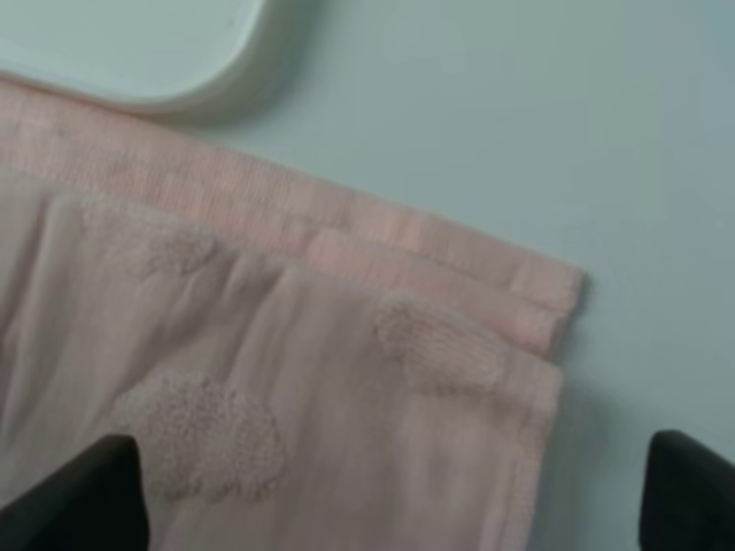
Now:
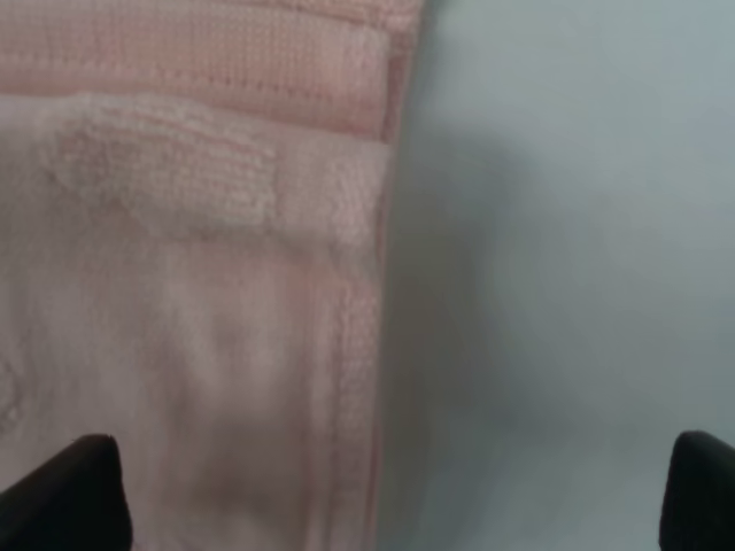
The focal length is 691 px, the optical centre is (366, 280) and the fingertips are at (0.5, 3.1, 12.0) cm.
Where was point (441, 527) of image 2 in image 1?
out of view
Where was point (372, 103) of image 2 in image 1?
[541, 350]
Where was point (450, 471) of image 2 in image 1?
out of view
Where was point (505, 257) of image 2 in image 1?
[609, 475]
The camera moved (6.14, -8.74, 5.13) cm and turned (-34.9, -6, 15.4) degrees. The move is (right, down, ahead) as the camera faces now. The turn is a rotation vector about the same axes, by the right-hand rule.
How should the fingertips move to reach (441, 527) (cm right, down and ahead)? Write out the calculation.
Same point in image 1: out of view, so can't triangulate
Depth by eye: about 15.8 cm
Right of the camera = (x - centre x) * depth / focal length = (441 - 366) * 15.8 / 691 = 1.7 cm
Down from the camera = (y - centre y) * depth / focal length = (527 - 280) * 15.8 / 691 = 5.6 cm
Offset = (right, down, depth) - fingertips = (1.7, 5.6, 15.8) - (0.5, 3.1, 12.0) = (1.2, 2.5, 3.8) cm
Between the fingers? no
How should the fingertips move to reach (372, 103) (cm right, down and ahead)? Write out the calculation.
Same point in image 1: (541, 350)
Lens distortion: small
Without the rotation = (541, 350) rotated by (34.9, 6, -15.4) degrees = (608, -182)
Disparity in y = -182 - 103 = -285 px
Pixels from centre = -182 - 280 = -462 px
Depth = (focal length * move down - pixels from centre * move ahead) / disparity = (691 * (-8.74) - (-462) * 5.13) / (-285) = (-6039.34 - (-2370.06)) / (-285) = -3669.28 / (-285) = 12.9 cm
Right of the camera = (x - centre x) * depth / focal length = (372 - 366) * 12.9 / 691 = 0.1 cm
Down from the camera = (y - centre y) * depth / focal length = (103 - 280) * 12.9 / 691 = -3.3 cm
Offset = (right, down, depth) - fingertips = (0.1, -3.3, 12.9) - (0.5, 3.1, 12.0) = (-0.4, -6.4, 0.9) cm
Between the fingers? no
